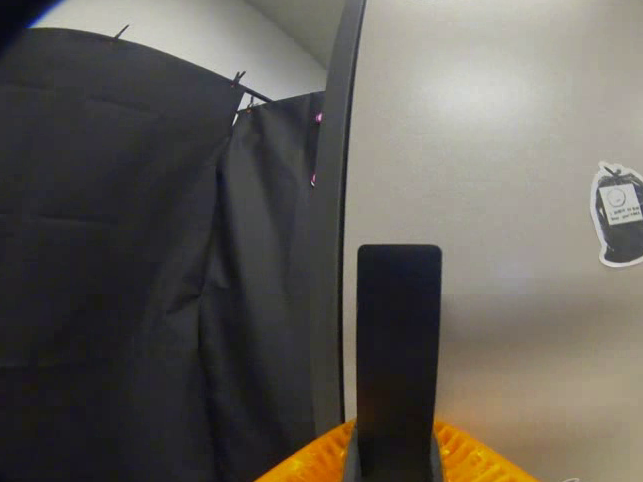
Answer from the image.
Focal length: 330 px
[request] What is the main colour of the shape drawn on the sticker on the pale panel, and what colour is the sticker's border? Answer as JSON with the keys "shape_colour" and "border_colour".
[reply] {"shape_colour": "black", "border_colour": "white"}
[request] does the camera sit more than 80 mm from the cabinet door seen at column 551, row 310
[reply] Yes.
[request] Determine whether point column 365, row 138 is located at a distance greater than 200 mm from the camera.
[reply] No.
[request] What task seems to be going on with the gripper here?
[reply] Unclear, possibly opening or closing a door
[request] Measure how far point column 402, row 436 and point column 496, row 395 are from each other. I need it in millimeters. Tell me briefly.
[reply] approx 46 mm
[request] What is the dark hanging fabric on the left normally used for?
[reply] Blocking light or view
